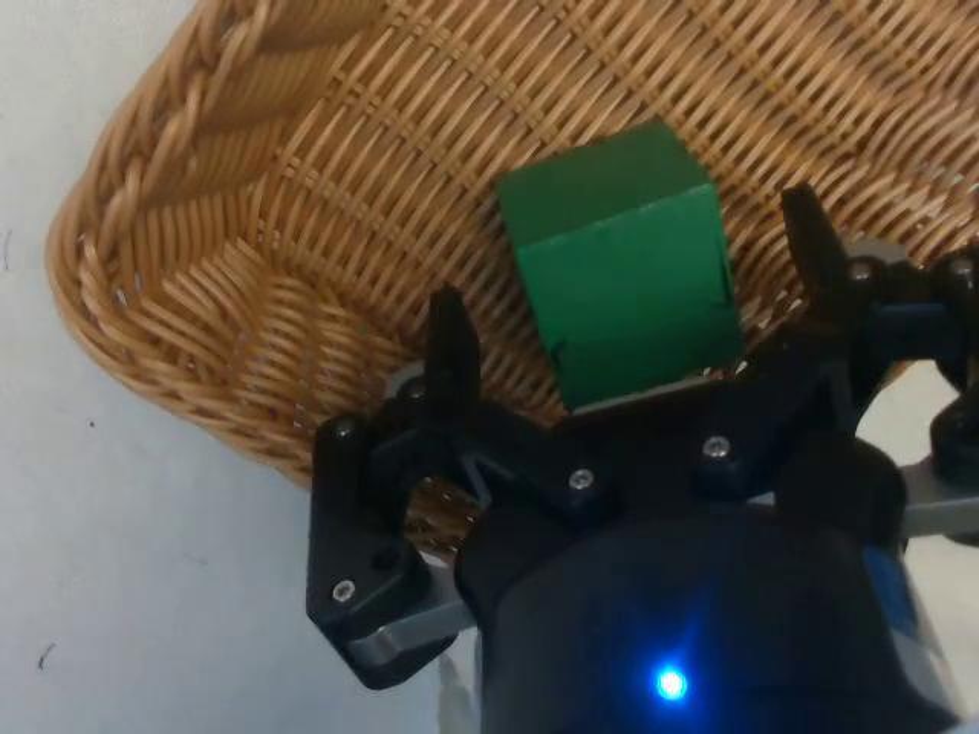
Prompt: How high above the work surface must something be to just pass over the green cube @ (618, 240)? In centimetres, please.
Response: 6.8 cm

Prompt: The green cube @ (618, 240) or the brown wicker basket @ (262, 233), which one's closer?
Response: the green cube

